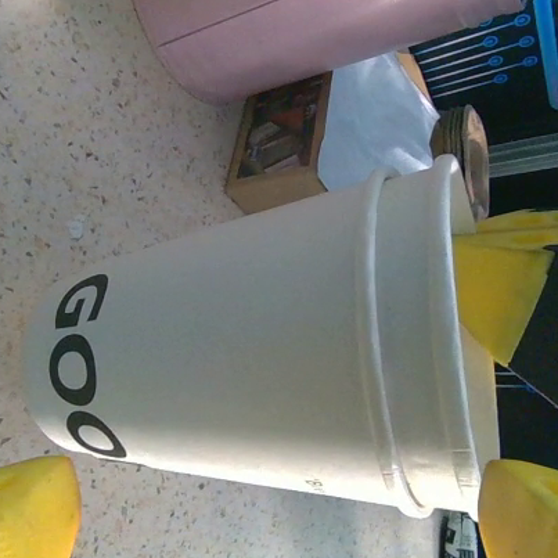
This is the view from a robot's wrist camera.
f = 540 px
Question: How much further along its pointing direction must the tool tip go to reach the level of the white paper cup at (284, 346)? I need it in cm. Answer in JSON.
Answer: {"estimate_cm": 2.8}

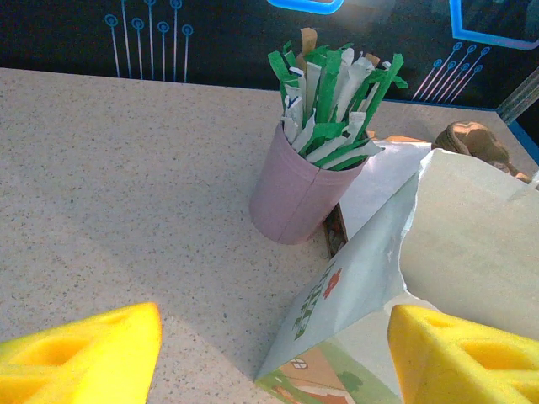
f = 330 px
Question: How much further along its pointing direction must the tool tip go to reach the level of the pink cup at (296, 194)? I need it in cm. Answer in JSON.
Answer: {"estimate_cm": 25.1}

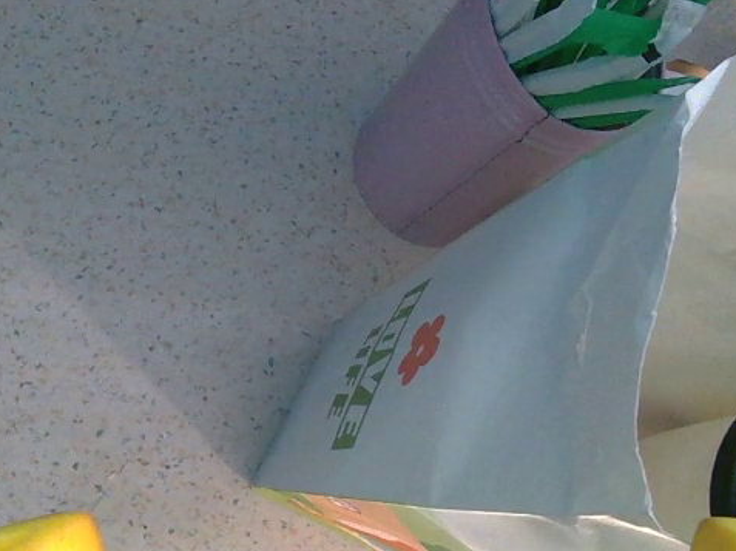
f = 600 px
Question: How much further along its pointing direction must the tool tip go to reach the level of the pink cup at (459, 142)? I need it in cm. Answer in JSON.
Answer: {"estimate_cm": 23.7}

